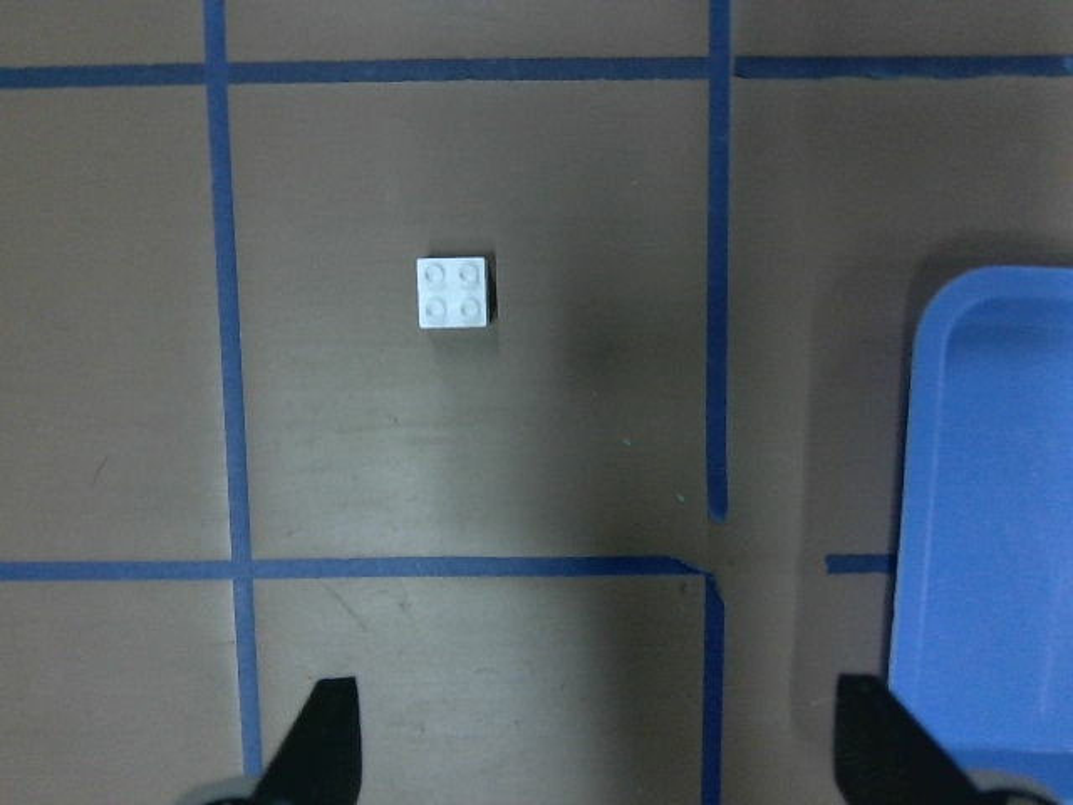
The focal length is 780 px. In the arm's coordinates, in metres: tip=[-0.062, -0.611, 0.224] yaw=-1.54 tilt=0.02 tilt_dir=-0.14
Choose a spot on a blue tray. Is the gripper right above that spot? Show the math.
Blue tray: pixel (981, 641)
Where the gripper would land: (567, 477)
Error right in the image: about 0.212 m
Error up in the image: about -0.090 m
Image right, in the arm's axes = (cos(yaw), sin(yaw)) = (cos(-1.54), sin(-1.54)) = (0.031, -1.000)
Image up, in the arm's axes = (-sin(yaw), cos(yaw)) = (1.000, 0.031)
Move = error right * image right + error up * image up = 0.212 * (0.031, -1.000) + (-0.090) * (1.000, 0.031) = (-0.083, -0.215) m
Goal = tip + move = (-0.062, -0.611) + (-0.083, -0.215) = (-0.145, -0.826) m
Length of the move = sqrt((-0.083)^2 + (-0.215)^2) = 0.230 m
Lined up (within 0.02 m)? 0.230 >= 0.02, so no
